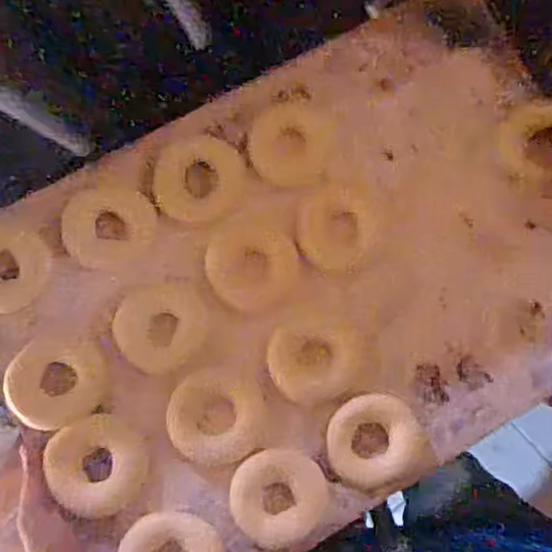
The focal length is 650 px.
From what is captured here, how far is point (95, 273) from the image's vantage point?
2.086 feet

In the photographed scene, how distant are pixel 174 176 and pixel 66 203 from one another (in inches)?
4.11

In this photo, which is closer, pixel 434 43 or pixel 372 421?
pixel 372 421

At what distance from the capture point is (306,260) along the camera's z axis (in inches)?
25.17

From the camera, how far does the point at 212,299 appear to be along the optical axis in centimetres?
63.0

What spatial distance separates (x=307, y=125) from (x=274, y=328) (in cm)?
21.1

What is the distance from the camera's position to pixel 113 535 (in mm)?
591

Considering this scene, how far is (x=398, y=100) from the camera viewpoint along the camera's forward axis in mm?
683

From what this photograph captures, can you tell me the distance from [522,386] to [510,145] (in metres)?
0.25

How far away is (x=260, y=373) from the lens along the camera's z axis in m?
0.62

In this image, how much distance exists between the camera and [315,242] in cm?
64.3

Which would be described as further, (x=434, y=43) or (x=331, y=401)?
(x=434, y=43)

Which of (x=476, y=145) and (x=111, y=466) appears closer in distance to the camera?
(x=111, y=466)

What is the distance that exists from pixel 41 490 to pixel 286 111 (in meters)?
0.43

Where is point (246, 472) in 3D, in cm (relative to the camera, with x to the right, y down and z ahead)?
(-2.7, 18.3, 59.9)

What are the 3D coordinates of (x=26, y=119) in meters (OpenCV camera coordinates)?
(-0.224, -0.140, 0.618)

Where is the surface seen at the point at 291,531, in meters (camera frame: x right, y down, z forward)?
(0.014, 0.239, 0.593)

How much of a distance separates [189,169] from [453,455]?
1.242ft

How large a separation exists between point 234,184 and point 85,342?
209 mm

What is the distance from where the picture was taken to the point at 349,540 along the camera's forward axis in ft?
1.93

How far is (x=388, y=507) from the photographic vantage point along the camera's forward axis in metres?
0.59
